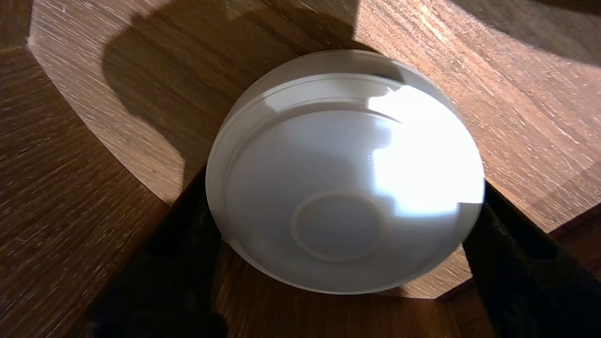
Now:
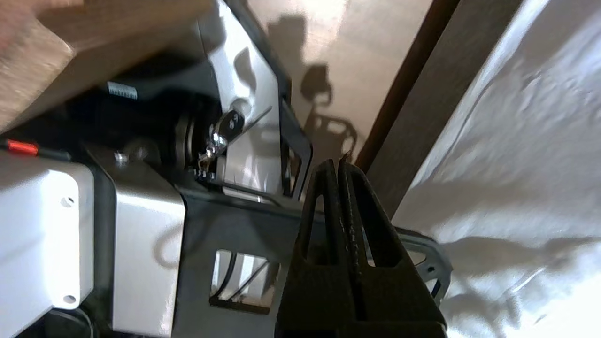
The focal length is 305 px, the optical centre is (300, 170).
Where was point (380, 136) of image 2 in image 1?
hidden
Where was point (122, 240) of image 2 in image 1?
out of view
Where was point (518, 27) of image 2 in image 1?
out of view
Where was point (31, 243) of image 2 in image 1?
out of view
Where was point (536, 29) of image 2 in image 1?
out of view
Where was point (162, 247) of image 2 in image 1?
out of view
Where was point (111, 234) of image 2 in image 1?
out of view
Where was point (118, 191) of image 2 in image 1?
out of view
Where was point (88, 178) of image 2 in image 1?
out of view
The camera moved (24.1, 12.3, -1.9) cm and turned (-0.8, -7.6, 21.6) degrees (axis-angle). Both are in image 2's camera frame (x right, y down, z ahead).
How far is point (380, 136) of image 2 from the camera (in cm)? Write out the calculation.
Match in image 1: hidden, so can't triangulate
Depth: about 80.2 cm
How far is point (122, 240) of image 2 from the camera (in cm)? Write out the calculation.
Match in image 1: out of view, so can't triangulate
Depth: about 25.4 cm
